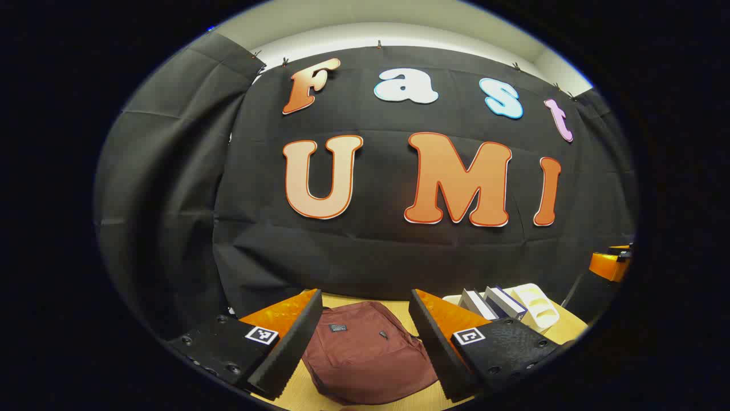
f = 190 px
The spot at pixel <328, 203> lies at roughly 63.6 cm from the camera.
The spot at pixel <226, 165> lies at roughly 60.9 cm from the camera.
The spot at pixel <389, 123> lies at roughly 59.7 cm from the camera.
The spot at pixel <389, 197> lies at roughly 60.3 cm from the camera.
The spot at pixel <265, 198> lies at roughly 69.7 cm from the camera.
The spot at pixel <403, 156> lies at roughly 59.1 cm from the camera.
